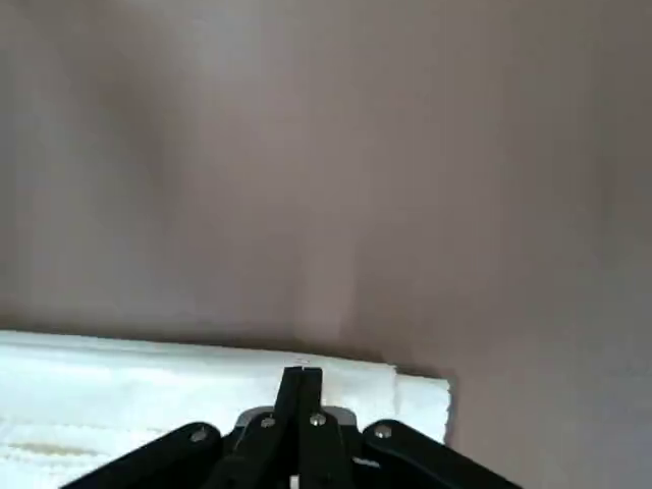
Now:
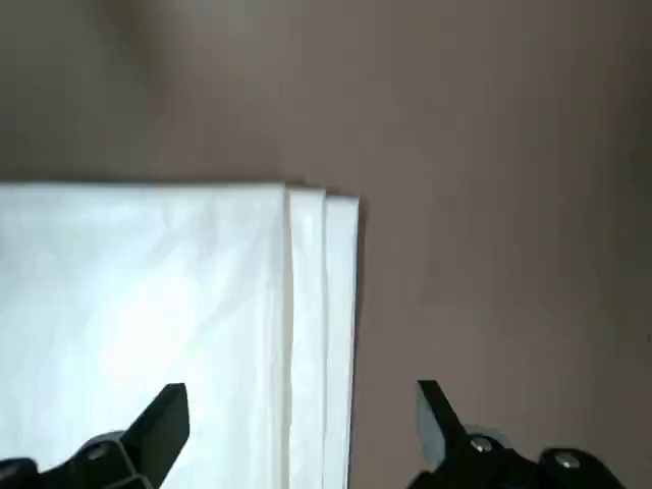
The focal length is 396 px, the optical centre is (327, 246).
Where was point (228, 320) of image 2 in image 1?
out of view
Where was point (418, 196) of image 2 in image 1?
[594, 361]
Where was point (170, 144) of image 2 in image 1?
[179, 290]
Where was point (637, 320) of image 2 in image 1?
out of view
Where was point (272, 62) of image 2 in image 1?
[338, 161]
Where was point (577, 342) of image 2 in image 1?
out of view
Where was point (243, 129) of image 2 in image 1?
[298, 265]
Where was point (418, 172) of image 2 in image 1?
[589, 323]
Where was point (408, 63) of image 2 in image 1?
[551, 156]
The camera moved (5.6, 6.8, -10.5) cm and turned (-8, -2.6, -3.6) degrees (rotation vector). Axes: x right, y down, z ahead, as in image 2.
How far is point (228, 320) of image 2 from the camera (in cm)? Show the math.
Same point in image 1: out of view, so can't triangulate
Estimated depth ≈ 29.3 cm
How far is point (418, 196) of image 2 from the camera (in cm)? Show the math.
Same point in image 1: (594, 361)
Lens distortion: small
Corrected for the turn = (594, 361) rotated by (8, 2.6, 3.6) degrees = (605, 323)
Parallax in x = 605 - 418 = 187 px
Pixels from centre = 605 - 327 = 278 px
Depth = (focal length × move right - pixels from centre × move ahead) / parallax = (396 × 5.6 - 278 × (-10.5)) / 187 = (2217.6 - (-2919)) / 187 = 5136.6 / 187 = 27.5 cm
